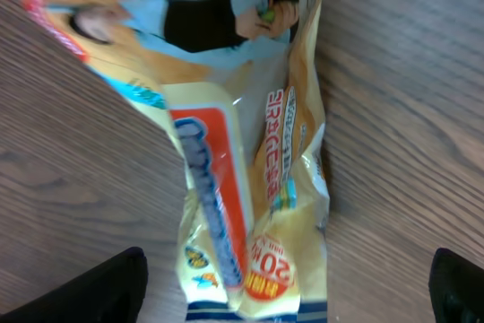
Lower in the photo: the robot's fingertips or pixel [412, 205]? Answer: the robot's fingertips
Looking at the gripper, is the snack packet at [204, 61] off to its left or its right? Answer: left
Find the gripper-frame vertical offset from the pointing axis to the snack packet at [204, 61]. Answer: 2.4 inches up
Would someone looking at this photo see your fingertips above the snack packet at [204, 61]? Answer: nope
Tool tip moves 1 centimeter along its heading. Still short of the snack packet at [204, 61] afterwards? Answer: yep
